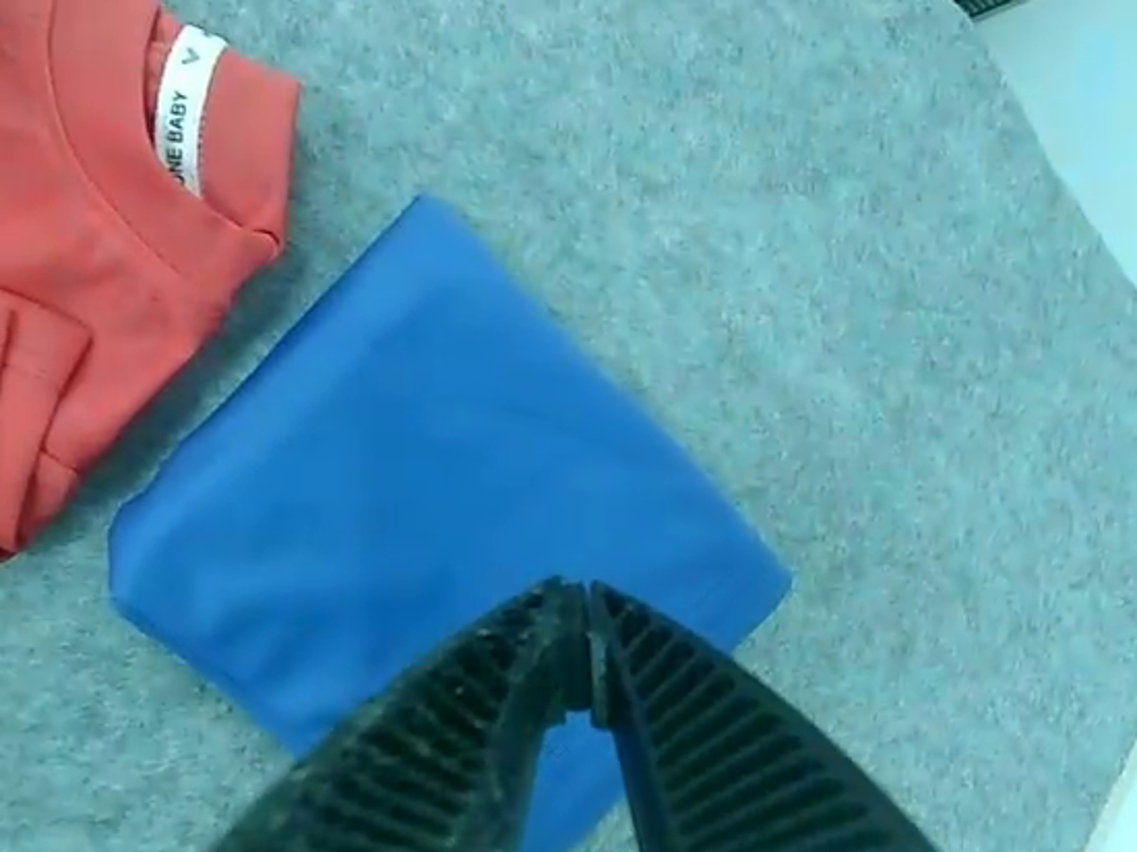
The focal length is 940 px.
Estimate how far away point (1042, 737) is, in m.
0.439
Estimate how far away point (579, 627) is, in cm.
12.8
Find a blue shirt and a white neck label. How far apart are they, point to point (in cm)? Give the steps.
Blue shirt: at (428, 499), depth ≈ 26.8 cm
White neck label: at (185, 108), depth ≈ 23.2 cm
Difference in the image plane ≈ 11.0 cm
Depth difference = 26.8 - 23.2 = 3.6 cm
Total distance = √(difference in the image plane² + depth difference²) = √(11.0² + 3.6²) = 11.6 cm
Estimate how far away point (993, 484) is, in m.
0.411
